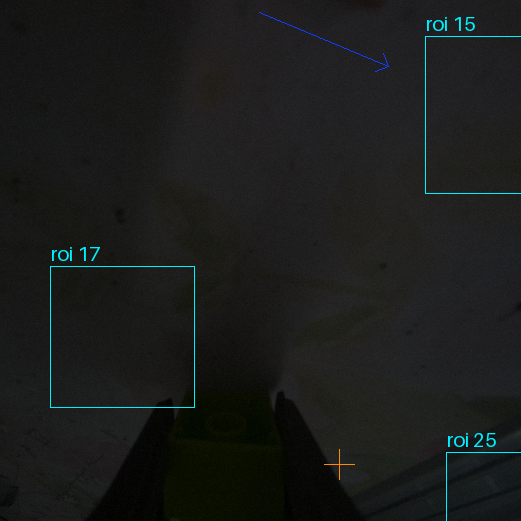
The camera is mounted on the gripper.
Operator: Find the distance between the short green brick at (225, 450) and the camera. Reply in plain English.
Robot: About 3.0 inches.
